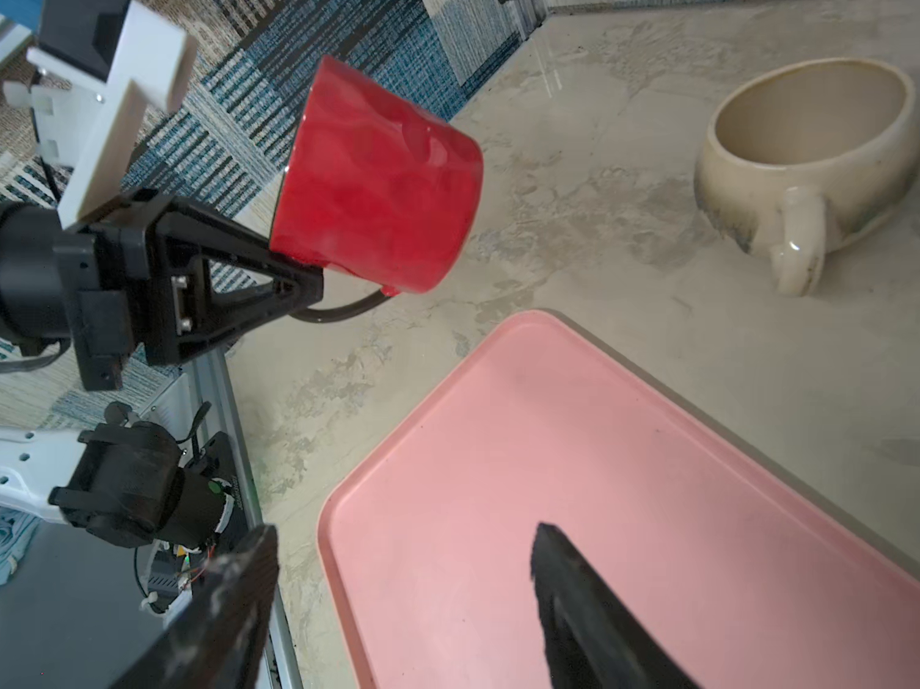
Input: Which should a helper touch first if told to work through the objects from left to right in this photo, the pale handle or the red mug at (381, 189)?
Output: The red mug.
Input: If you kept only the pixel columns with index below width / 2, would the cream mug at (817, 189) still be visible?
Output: No.
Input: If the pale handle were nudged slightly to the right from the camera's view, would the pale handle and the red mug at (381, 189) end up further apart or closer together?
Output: Further apart.
